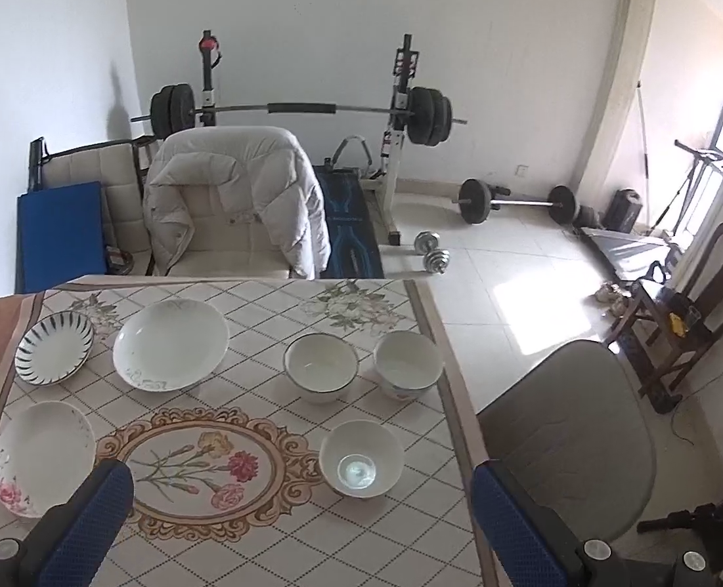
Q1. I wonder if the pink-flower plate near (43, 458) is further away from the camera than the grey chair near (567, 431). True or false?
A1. false

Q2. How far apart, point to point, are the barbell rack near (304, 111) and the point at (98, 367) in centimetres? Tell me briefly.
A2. About 167 cm.

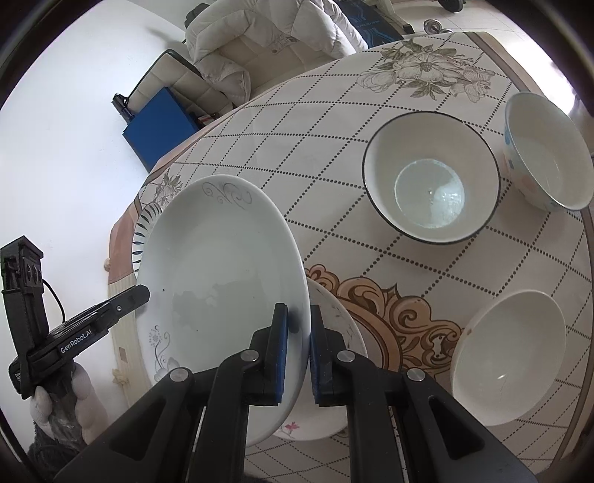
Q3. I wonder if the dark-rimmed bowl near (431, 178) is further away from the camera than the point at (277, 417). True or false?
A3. true

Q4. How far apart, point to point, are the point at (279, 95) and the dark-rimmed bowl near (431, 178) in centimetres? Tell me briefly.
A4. About 26 cm.

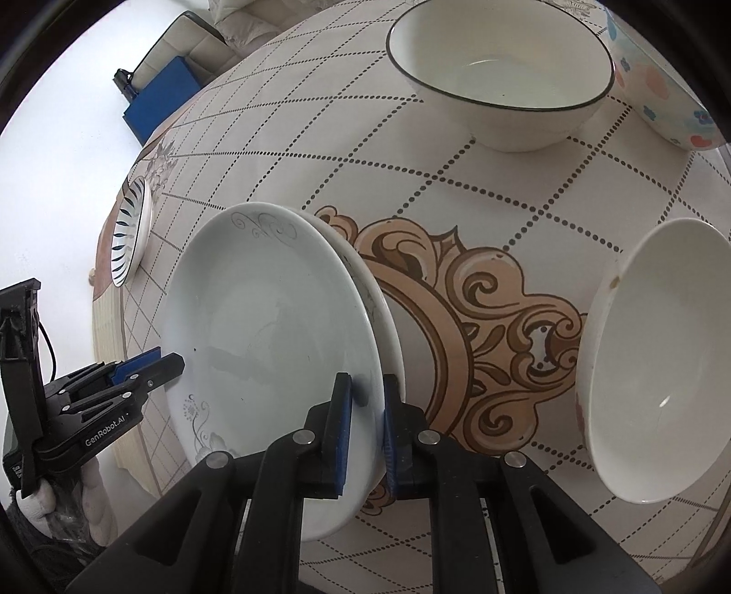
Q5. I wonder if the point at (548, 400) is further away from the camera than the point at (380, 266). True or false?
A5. false

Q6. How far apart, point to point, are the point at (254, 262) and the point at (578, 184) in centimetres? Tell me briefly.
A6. About 20 cm.

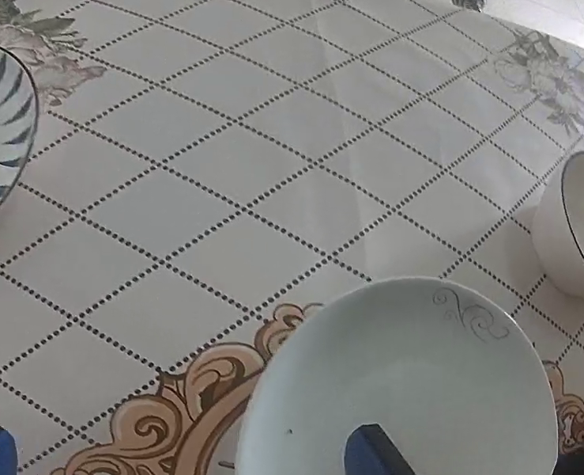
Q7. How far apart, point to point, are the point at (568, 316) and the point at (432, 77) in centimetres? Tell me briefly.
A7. About 23 cm.

